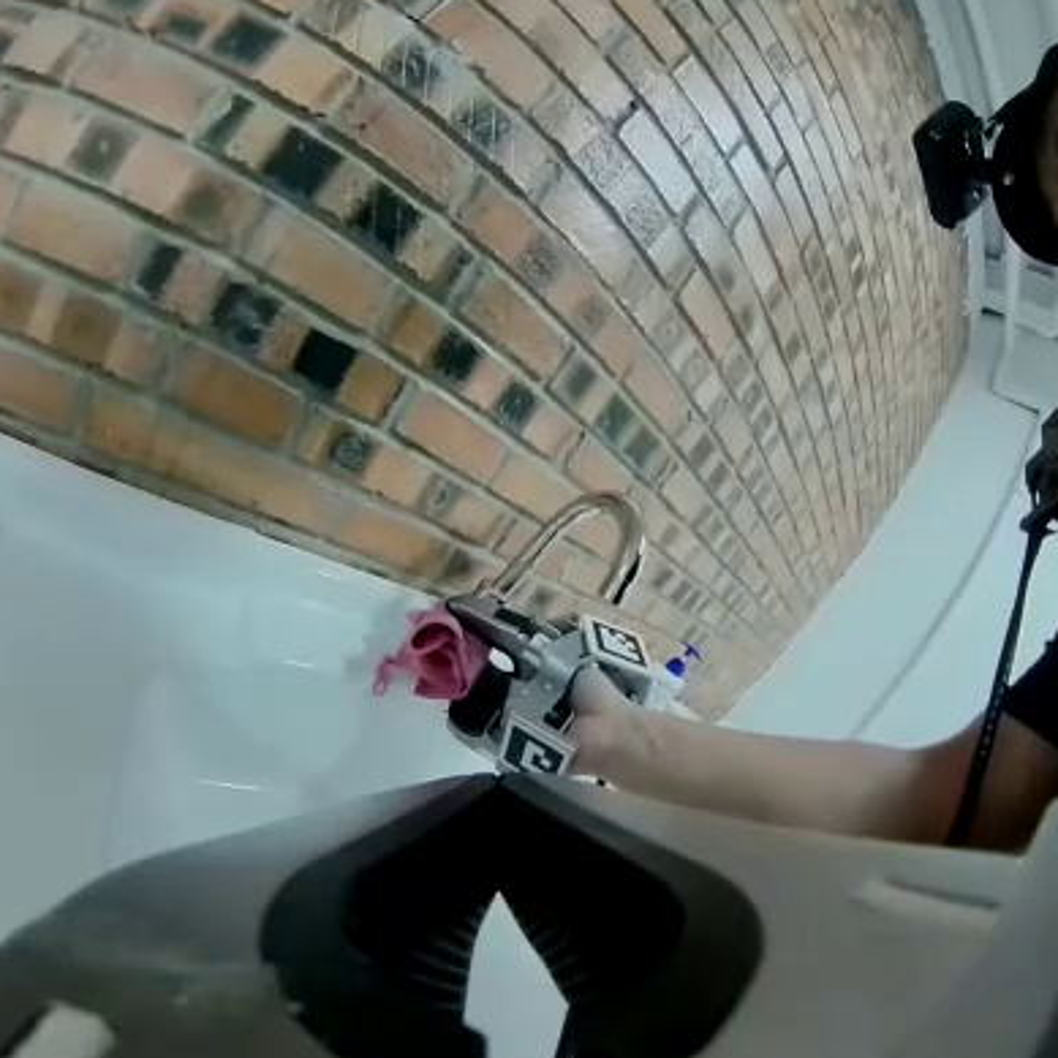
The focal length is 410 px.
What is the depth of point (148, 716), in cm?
22.8
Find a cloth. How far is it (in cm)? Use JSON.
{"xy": [422, 656], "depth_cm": 35.3}
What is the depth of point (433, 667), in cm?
34.8
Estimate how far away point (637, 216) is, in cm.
33.0
